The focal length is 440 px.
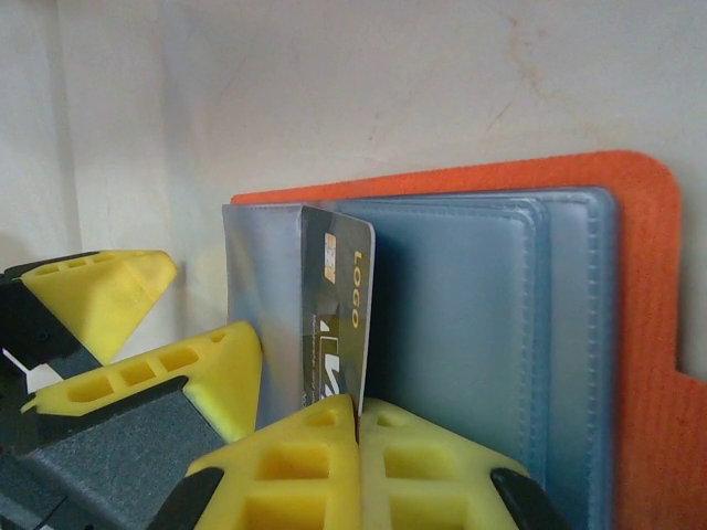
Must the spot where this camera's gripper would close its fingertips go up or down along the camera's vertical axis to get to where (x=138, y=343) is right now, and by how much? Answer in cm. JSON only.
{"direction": "down", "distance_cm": 2.7}

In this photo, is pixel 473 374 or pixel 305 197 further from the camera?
pixel 305 197

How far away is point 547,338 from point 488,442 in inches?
0.89

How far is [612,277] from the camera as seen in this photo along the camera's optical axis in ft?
0.20

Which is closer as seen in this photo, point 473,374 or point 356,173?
point 473,374

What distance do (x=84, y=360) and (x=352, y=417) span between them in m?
0.18

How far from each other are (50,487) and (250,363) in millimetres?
59

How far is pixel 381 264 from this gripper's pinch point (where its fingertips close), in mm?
34

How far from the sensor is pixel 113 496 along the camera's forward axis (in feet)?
0.35

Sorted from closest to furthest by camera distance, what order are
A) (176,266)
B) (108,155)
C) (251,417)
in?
(251,417)
(176,266)
(108,155)

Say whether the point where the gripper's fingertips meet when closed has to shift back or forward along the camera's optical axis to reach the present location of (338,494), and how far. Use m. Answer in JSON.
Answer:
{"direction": "back", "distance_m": 0.035}

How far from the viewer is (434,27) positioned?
87 mm

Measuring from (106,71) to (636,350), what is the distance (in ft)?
1.30

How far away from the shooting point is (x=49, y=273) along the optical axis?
197 millimetres

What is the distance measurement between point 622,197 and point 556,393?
3.1 cm

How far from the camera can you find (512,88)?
7.5 cm

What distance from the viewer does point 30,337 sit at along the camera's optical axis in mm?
194

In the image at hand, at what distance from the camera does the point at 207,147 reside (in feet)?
0.61

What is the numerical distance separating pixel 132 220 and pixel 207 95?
172 mm

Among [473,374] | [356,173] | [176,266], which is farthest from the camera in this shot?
[176,266]

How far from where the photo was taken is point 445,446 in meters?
0.07

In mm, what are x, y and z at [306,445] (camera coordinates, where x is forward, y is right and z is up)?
(72, -7, -30)

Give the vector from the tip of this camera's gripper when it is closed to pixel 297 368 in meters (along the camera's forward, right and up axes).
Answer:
(0.035, -0.017, 0.003)

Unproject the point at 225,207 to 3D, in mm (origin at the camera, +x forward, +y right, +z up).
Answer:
(168, -49, 23)

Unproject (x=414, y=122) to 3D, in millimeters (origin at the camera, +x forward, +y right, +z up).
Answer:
(94, 14, 31)

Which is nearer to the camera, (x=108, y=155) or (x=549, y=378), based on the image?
(x=549, y=378)

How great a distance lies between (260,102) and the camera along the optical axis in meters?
0.15
